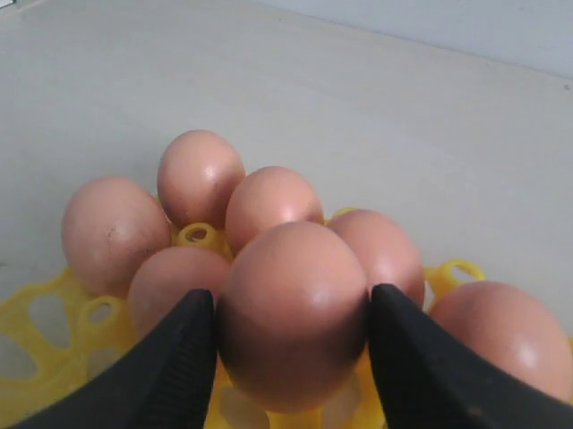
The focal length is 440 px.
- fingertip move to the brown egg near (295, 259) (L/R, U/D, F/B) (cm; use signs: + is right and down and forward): [0.1, -2.2, -0.7]
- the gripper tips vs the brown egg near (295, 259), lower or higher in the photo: lower
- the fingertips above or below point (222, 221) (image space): below
